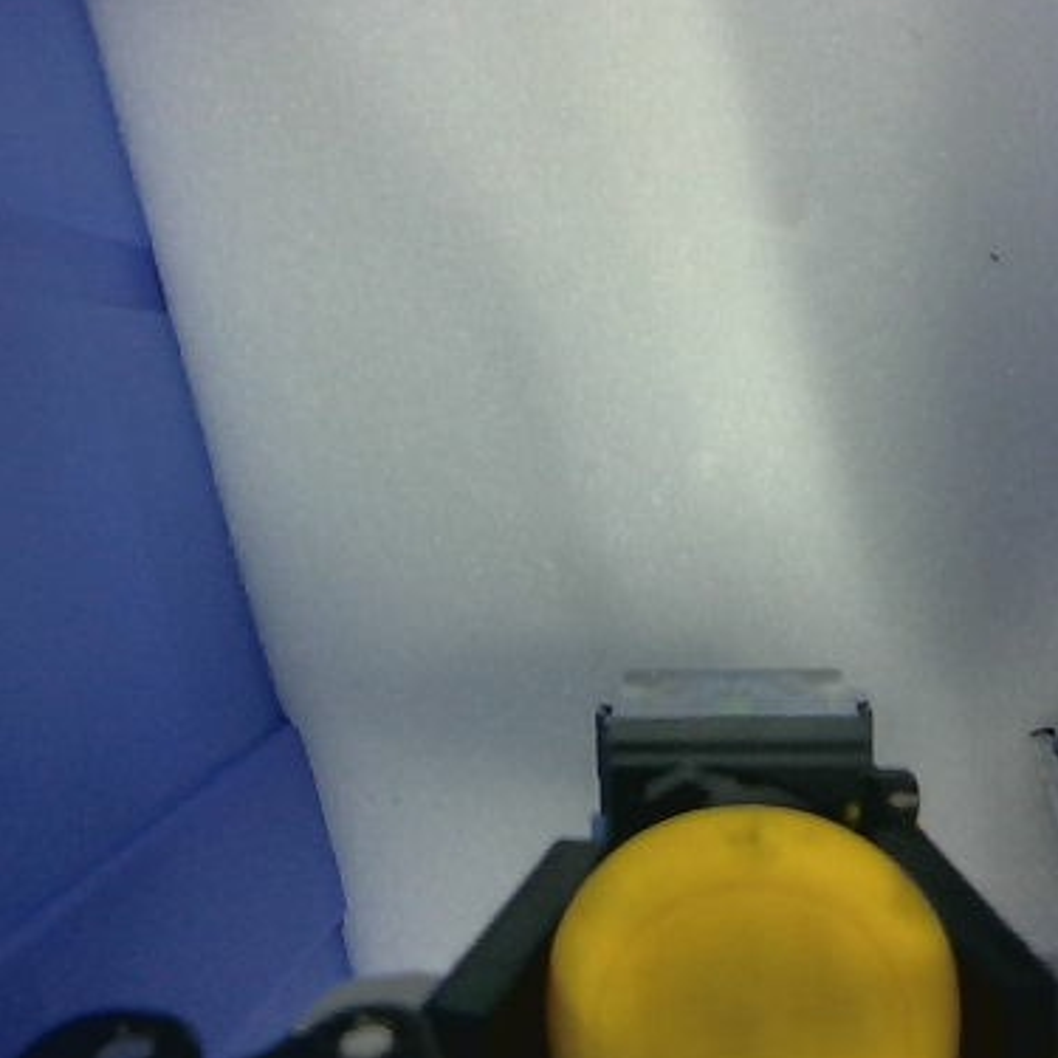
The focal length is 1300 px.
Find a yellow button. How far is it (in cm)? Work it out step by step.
Position in the image: (751, 952)
Edge pixels: (554, 953), (952, 953)
Size in pixels = 952 − 554 = 398 px
Actual size ≈ 3.6 cm
Distance = focal length × actual size / size in pixels = 1300 × 3.6 / 398 = 11.8 cm
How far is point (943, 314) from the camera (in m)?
0.22
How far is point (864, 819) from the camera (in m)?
0.15
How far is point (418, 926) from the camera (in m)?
0.22
